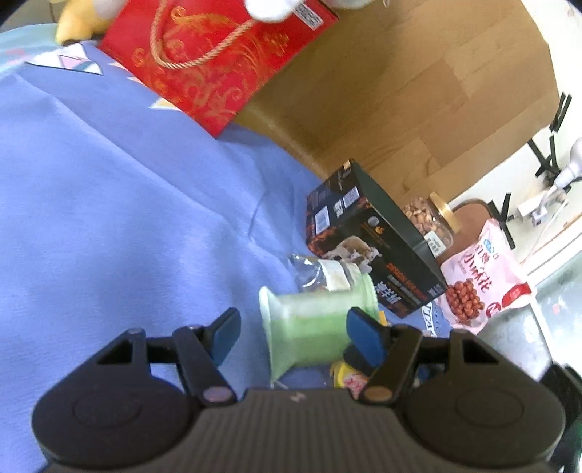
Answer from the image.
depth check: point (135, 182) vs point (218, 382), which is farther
point (135, 182)
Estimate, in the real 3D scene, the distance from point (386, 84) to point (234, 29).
249 millimeters
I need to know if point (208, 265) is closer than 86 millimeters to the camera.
no
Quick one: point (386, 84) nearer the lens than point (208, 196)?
no
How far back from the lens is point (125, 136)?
172 millimeters
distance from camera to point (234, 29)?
197 millimeters
